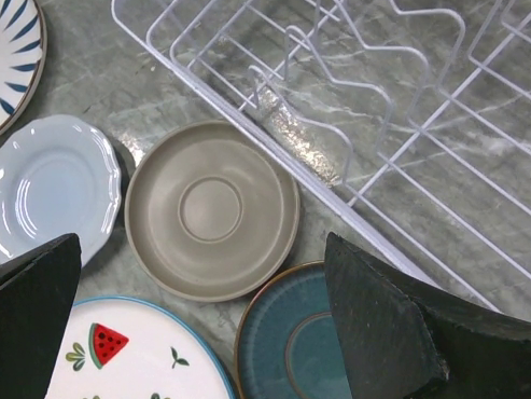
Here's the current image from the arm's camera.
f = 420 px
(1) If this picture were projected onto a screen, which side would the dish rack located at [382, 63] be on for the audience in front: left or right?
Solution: right
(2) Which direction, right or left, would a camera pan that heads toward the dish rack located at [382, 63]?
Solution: right
